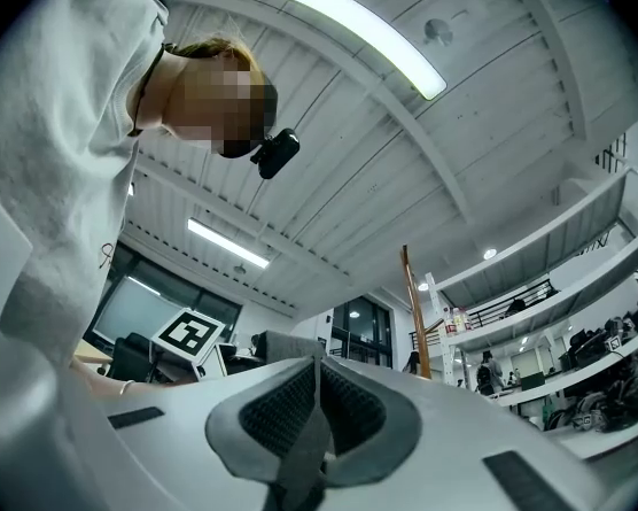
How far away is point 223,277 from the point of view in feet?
10.596

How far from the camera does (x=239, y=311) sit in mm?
3347

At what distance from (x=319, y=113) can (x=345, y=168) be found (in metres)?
0.554

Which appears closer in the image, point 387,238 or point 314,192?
point 314,192

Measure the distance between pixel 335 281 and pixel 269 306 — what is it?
1761mm

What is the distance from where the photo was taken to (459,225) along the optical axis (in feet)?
5.418

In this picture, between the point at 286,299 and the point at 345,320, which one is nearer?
the point at 286,299

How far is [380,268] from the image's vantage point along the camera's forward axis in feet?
7.707

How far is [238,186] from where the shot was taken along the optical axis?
1.845m

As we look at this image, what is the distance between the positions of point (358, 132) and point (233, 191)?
149.4cm

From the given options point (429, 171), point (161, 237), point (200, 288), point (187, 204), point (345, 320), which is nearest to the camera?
point (429, 171)

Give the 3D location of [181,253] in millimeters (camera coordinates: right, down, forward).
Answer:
(-2718, -90, 2902)

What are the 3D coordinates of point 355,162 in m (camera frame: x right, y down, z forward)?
(0.344, -0.890, 1.546)

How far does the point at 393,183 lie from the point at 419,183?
27.7cm

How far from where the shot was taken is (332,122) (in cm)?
131.3

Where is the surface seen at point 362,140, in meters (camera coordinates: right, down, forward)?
(0.384, -1.034, 1.396)

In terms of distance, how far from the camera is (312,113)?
1.270 meters

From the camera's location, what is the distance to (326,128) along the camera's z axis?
135.1cm

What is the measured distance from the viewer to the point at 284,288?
3309mm

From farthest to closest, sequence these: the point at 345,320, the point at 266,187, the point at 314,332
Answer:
1. the point at 345,320
2. the point at 314,332
3. the point at 266,187

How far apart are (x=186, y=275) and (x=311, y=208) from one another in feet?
9.674

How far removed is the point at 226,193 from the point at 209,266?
1.887 m

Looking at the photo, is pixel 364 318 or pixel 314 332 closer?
pixel 314 332
